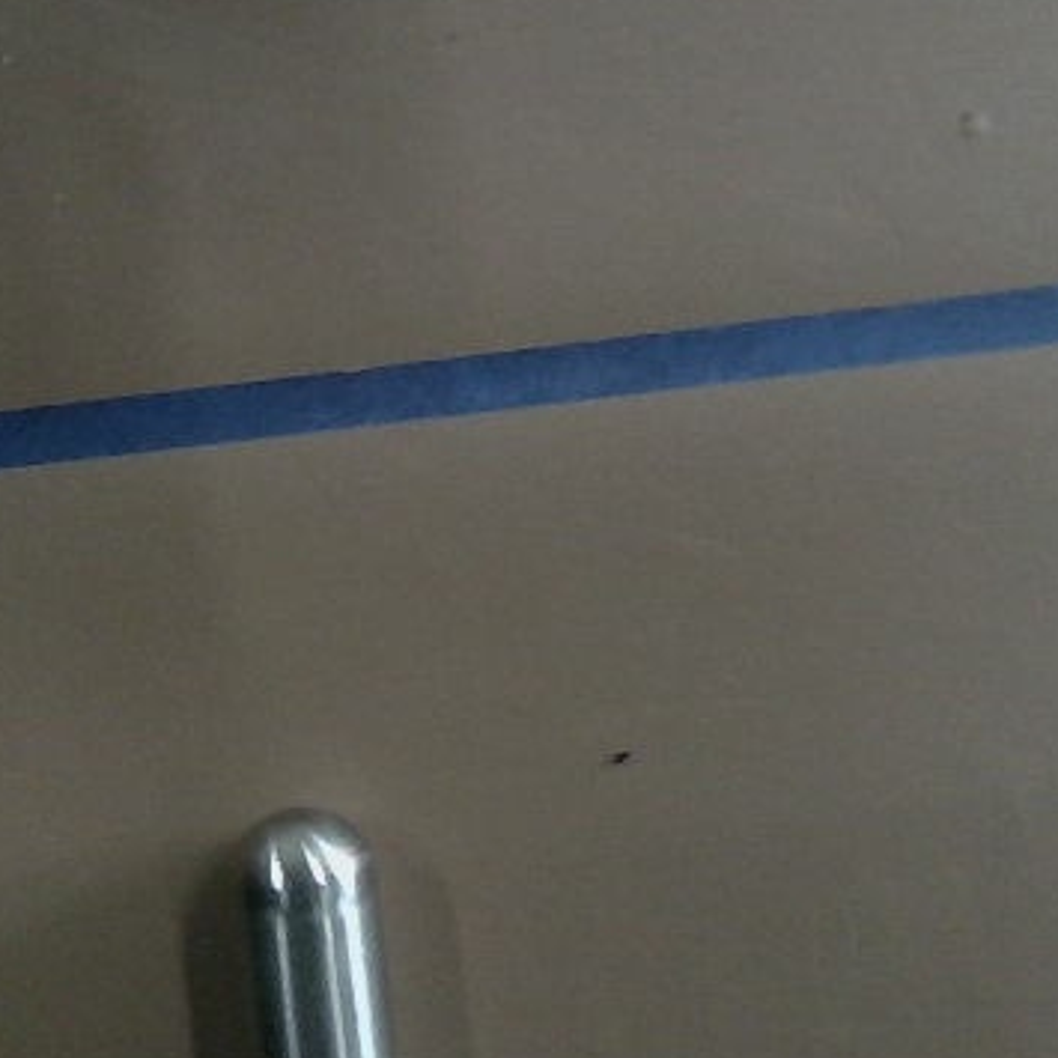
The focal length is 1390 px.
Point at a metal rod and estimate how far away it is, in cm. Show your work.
Location: (314, 1011)
Edges: (261, 1024), (385, 1010)
Apparent size = √((385 − 261)² + (1024 − 1010)²) = 125 px
True size ≈ 2.1 cm
Distance = focal length × true size / apparent size = 1390 × 2.1 / 125 = 23.4 cm
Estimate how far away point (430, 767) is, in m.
0.240
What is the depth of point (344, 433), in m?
0.235
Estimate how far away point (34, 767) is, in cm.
24.2
